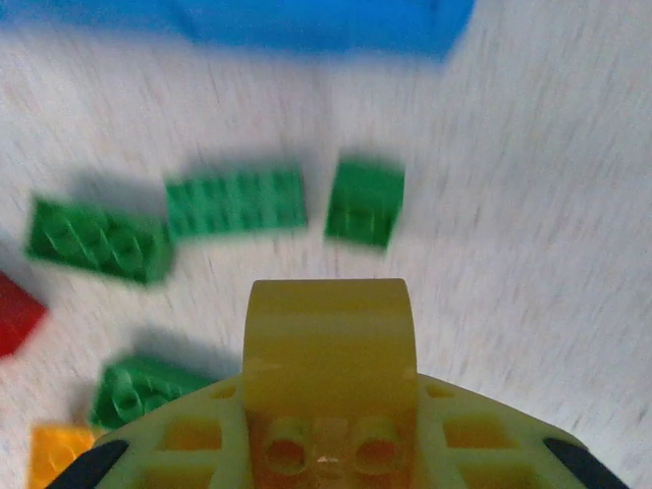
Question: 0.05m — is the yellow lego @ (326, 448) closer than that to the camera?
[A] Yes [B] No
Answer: [B] No

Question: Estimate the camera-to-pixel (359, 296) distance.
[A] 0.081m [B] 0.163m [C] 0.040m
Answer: [A] 0.081m

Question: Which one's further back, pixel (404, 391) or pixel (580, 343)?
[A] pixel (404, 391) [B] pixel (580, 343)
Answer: [B] pixel (580, 343)

